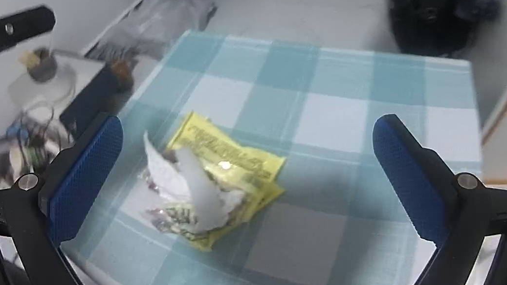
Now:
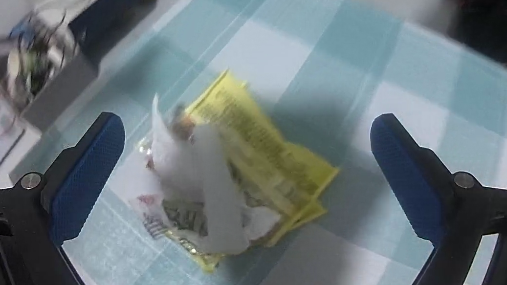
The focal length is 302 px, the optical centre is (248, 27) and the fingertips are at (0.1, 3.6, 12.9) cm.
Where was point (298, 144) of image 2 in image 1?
[252, 147]
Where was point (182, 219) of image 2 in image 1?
[180, 216]
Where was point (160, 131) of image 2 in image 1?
[152, 155]
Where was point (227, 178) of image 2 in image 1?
[205, 178]
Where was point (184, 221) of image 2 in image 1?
[181, 217]
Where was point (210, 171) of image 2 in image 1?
[193, 176]
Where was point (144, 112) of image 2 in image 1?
[140, 155]
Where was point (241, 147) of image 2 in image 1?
[211, 158]
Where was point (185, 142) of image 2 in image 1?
[173, 163]
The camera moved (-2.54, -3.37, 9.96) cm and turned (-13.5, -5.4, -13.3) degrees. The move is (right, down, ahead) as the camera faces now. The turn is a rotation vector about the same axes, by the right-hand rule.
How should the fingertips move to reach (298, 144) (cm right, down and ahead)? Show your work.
In image 1: (252, 147)
Lens distortion: small
Corrected for the turn = (252, 147) rotated by (13.5, 5.4, 13.3) degrees = (261, 72)
Parallax in y = 72 - 144 = -72 px
Pixels from centre = 72 - 27 = 45 px
Depth = (focal length * move down - pixels from centre * move ahead) / parallax = (302 * (-3.37) - 45 * 9.96) / (-72) = (-1017.74 - 448.2) / (-72) = -1465.94 / (-72) = 20.4 cm
Right of the camera: about 3.6 cm
Down from the camera: about 8.4 cm
From the fingertips = (right, down, depth) - fingertips = (3.6, 8.4, 20.4) - (0.1, 3.6, 12.9) = (3.5, 4.8, 7.5) cm
Between the fingers? no
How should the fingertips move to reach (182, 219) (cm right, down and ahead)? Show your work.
In image 1: (180, 216)
Lens distortion: large, but it has little effect on this depth
Corrected for the turn = (180, 216) rotated by (13.5, 5.4, 13.3) degrees = (186, 112)
Parallax in y = 112 - 219 = -107 px
Pixels from centre = 112 - 27 = 85 px
Depth = (focal length * move down - pixels from centre * move ahead) / parallax = (302 * (-3.37) - 85 * 9.96) / (-107) = (-1017.74 - 846.6) / (-107) = -1864.34 / (-107) = 17.4 cm
Right of the camera: about -4.6 cm
Down from the camera: about 13.2 cm
From the fingertips = (right, down, depth) - fingertips = (-4.6, 13.2, 17.4) - (0.1, 3.6, 12.9) = (-4.7, 9.6, 4.5) cm
Between the fingers? no
